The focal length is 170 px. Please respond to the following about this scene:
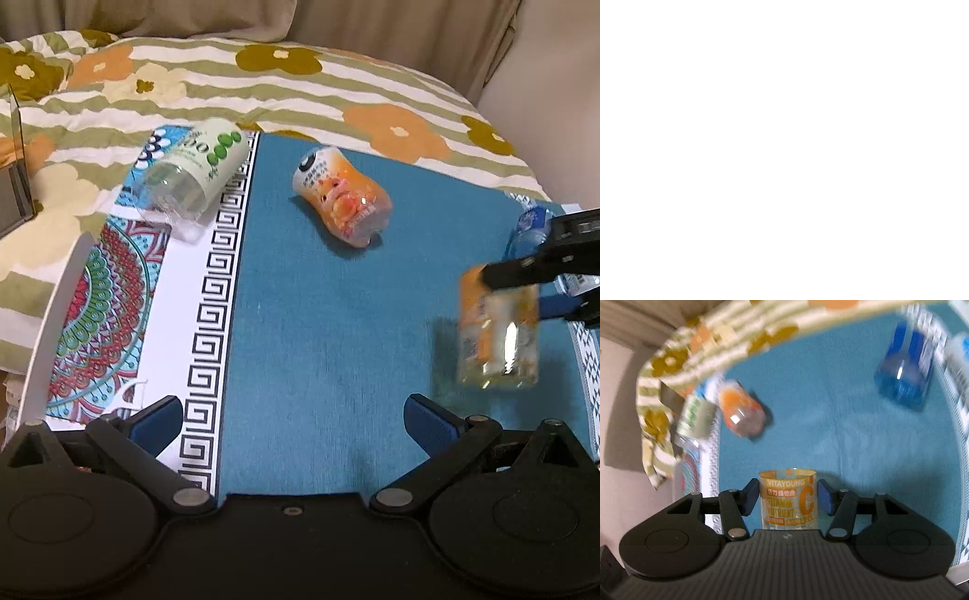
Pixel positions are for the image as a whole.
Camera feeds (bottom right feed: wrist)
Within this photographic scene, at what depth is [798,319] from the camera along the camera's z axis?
52.5cm

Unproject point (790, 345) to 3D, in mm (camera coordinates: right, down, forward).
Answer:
(6, -178, 283)

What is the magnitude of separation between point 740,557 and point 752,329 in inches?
32.94

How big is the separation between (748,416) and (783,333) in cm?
48.9

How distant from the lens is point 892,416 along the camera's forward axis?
0.18 metres

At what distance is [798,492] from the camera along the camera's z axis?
12.1cm

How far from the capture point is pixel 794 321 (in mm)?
535

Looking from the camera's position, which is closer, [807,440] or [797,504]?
[797,504]

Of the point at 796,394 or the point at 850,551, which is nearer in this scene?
the point at 850,551

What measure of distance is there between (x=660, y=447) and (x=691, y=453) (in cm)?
75.5

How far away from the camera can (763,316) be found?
62.7 cm

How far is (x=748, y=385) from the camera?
312 mm

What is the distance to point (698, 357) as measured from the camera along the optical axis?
83.2 centimetres

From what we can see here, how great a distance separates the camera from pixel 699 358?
0.81 m

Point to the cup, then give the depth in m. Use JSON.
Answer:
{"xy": [788, 500], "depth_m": 0.120}

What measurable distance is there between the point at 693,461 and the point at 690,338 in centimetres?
116.3

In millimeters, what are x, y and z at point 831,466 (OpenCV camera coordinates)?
(56, 32, 214)

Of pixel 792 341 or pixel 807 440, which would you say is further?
pixel 792 341
